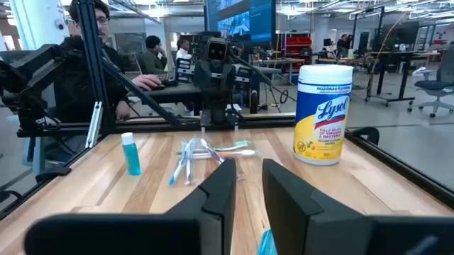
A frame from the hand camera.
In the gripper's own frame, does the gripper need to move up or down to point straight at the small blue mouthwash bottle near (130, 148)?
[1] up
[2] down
[2]
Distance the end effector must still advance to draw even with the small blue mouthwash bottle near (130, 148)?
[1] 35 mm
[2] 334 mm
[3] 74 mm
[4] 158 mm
[2]
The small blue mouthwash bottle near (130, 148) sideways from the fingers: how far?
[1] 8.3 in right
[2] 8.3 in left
[2]
